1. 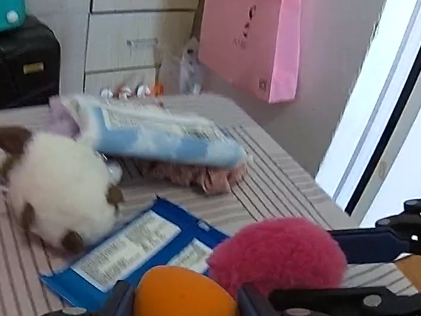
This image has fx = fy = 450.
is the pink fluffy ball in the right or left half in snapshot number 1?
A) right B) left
A
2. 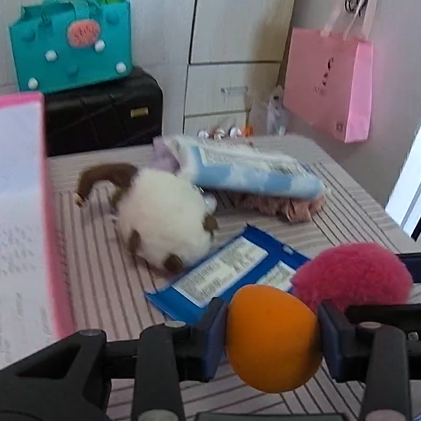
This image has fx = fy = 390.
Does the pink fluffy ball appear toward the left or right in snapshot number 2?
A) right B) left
A
